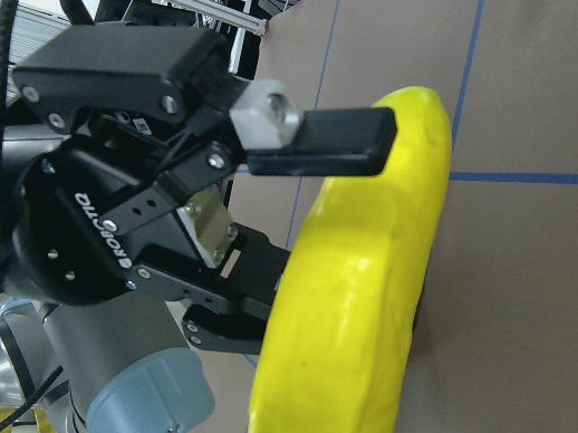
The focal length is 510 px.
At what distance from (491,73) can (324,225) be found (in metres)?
0.544

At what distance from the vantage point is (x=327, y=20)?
1042 millimetres

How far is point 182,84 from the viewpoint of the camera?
15.0cm

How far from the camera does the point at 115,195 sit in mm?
207

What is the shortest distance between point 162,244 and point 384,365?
0.399 feet

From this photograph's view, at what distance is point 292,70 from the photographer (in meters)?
1.155

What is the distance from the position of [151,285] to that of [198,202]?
0.053 metres

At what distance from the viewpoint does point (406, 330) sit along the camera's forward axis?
14.9 cm

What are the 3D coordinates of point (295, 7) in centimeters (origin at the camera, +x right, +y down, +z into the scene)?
(1.4, -48.9, 120.8)

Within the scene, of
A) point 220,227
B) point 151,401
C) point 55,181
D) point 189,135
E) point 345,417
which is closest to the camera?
point 345,417

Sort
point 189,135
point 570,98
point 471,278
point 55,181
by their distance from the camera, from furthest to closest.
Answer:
point 471,278 → point 570,98 → point 55,181 → point 189,135

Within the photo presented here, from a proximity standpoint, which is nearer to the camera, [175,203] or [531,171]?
[175,203]

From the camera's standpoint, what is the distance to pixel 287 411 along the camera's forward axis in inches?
5.42

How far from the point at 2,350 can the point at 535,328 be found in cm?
48.6

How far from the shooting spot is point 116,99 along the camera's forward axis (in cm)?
16.5

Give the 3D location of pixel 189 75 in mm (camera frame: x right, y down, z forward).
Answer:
(-30, -42, 151)

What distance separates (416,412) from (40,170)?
0.552 metres

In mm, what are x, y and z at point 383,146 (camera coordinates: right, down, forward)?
(26, -19, 142)

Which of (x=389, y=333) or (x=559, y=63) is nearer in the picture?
(x=389, y=333)

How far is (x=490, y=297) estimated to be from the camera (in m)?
0.559

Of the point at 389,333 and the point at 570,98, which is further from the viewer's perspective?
the point at 570,98

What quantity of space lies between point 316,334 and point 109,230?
0.393ft

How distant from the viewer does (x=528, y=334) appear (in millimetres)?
512
